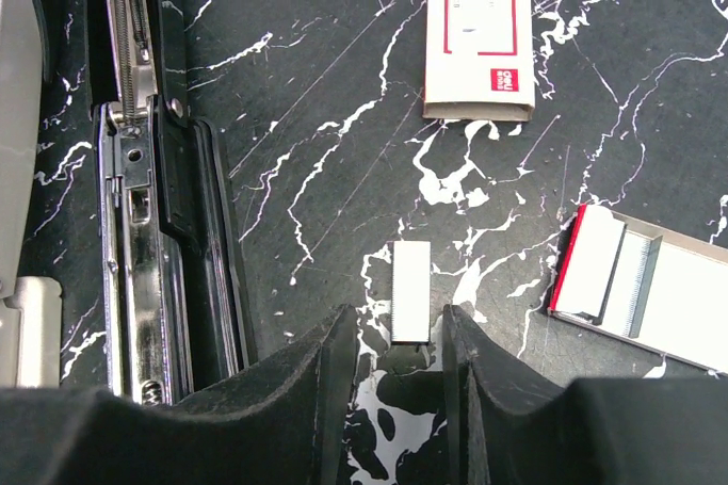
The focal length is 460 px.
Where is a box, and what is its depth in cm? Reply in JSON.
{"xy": [481, 85], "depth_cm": 16.2}
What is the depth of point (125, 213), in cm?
13.2
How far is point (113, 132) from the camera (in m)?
0.139
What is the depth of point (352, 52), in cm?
17.7
